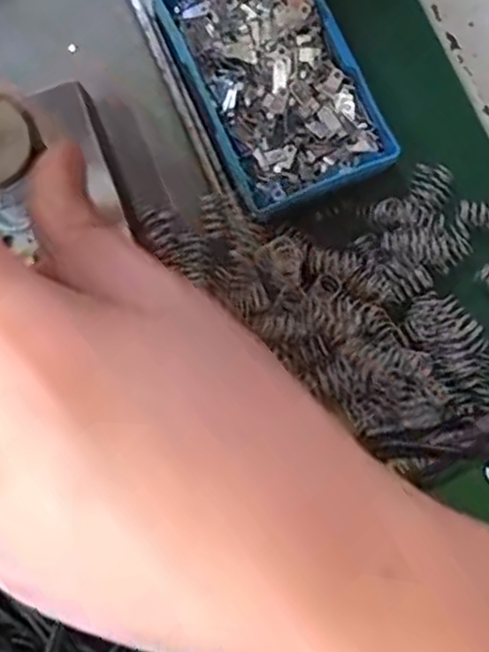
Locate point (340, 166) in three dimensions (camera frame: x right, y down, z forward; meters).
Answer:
(0.042, -0.071, 0.300)

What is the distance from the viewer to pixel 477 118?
31.5 centimetres

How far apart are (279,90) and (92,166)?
0.096 m

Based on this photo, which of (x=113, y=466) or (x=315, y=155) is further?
(x=315, y=155)

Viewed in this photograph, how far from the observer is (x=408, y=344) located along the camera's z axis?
30.0 cm

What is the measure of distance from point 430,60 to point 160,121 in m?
0.136

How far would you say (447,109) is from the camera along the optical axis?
0.317m

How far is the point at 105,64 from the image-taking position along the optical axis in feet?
0.939

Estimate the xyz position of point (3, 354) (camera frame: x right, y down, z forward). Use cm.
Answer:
(-4.8, 0.4, 14.9)

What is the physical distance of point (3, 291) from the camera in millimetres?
152

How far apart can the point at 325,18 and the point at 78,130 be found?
121mm

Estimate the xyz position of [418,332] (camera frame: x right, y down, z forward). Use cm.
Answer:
(7.4, 0.1, 30.2)

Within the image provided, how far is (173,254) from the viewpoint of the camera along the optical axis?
0.900 feet

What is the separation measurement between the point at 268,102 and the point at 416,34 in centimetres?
8.4

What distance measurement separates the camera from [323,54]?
29.6 cm

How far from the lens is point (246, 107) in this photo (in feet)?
0.999

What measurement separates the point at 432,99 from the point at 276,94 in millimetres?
77

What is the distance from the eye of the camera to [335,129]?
0.305 meters

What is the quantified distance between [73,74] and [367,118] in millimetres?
129
